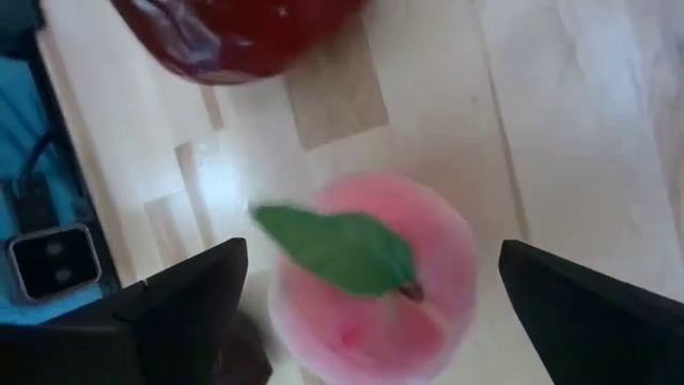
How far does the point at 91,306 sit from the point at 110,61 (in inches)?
8.11

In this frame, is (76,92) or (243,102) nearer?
(243,102)

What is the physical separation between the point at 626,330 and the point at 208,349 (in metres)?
0.089

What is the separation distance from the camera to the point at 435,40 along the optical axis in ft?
0.444

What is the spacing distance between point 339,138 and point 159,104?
0.386 feet

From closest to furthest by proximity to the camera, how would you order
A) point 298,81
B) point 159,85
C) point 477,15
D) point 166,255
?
point 477,15, point 298,81, point 159,85, point 166,255

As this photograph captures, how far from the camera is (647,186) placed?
116 mm

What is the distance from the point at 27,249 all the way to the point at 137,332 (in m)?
0.229

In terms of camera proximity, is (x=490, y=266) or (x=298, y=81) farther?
(x=298, y=81)

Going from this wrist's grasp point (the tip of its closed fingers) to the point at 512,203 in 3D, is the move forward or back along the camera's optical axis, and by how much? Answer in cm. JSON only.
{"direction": "forward", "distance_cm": 2.6}

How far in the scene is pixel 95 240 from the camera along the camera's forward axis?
246 millimetres

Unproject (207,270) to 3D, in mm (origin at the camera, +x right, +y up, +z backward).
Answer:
(-32, -18, -82)

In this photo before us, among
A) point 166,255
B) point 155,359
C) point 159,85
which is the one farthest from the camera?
point 166,255

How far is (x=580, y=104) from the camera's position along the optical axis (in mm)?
120

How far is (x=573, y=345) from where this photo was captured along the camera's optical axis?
3.05 inches

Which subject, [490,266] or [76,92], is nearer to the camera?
[490,266]

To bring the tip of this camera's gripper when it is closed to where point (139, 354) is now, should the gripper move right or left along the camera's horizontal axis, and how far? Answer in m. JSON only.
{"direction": "left", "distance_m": 0.046}

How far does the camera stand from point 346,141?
15.9 centimetres

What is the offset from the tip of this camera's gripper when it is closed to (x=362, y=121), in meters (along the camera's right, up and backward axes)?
(-0.002, 0.051, -0.045)

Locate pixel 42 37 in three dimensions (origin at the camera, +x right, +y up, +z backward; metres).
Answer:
(-0.207, 0.108, -0.237)

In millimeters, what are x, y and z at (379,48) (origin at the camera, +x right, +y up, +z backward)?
(15, 61, -145)

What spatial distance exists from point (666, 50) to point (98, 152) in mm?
297

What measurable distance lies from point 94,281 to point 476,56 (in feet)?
0.906

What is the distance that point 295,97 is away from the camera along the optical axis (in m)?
0.165

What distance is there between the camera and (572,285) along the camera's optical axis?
0.253ft

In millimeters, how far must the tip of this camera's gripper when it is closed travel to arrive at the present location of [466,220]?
53

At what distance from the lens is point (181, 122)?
19.8 centimetres
